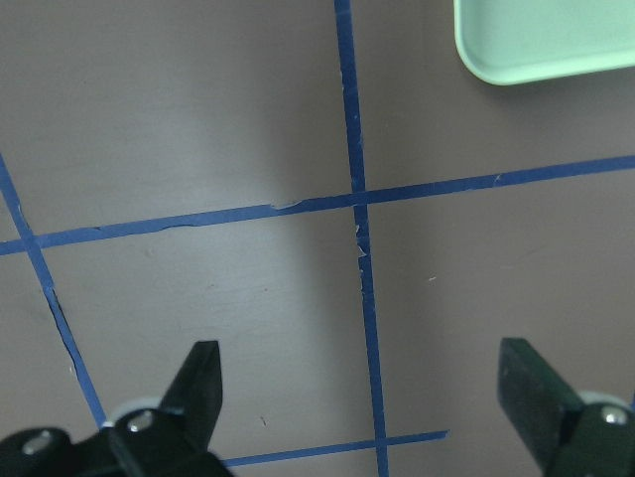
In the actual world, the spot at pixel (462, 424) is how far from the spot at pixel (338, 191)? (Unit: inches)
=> About 9.9 in
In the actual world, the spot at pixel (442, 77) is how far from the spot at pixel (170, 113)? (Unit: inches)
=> About 7.1 in
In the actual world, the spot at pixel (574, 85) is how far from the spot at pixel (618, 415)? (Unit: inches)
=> About 10.9 in
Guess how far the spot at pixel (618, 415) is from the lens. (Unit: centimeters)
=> About 9.6 cm
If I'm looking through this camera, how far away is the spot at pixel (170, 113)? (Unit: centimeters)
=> About 30.4 cm
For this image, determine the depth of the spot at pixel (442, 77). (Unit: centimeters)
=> About 30.4 cm
